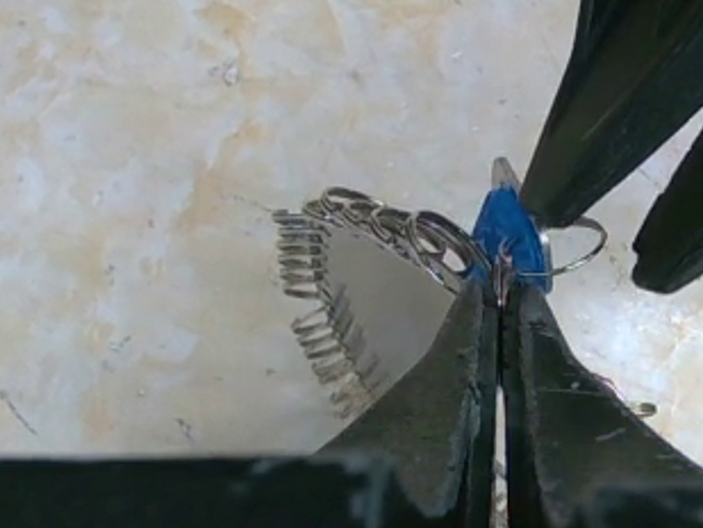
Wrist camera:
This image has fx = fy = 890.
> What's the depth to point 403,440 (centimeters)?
about 8.6 centimeters
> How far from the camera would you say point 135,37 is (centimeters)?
about 36.8 centimeters
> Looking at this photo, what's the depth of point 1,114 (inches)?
about 14.1 inches
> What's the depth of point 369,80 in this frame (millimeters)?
about 364 millimeters
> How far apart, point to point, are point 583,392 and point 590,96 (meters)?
about 0.055 meters
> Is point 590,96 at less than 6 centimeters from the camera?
no
